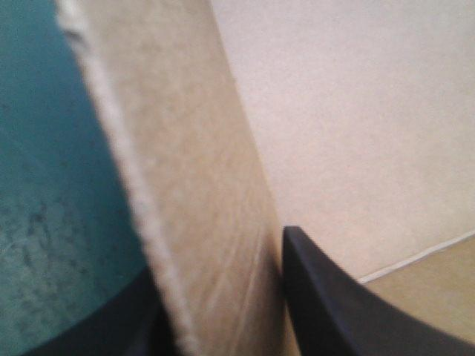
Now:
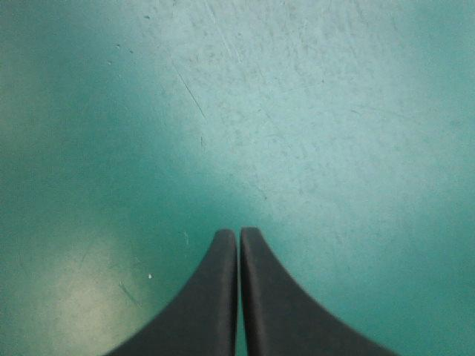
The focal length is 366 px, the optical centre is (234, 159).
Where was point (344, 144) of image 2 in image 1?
out of view
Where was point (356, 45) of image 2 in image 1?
out of view
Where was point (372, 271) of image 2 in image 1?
out of view
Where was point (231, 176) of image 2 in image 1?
out of view
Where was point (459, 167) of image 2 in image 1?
out of view
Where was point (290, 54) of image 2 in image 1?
out of view
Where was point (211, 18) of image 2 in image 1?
out of view
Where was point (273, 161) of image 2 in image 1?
out of view
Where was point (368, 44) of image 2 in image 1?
out of view
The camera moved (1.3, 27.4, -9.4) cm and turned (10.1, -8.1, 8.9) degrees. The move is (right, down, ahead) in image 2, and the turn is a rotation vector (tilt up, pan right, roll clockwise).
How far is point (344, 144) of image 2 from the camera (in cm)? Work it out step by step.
In image 1: out of view, so can't triangulate
Depth ≈ 26.2 cm
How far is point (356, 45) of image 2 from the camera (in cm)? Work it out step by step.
In image 1: out of view, so can't triangulate
Depth ≈ 26.5 cm
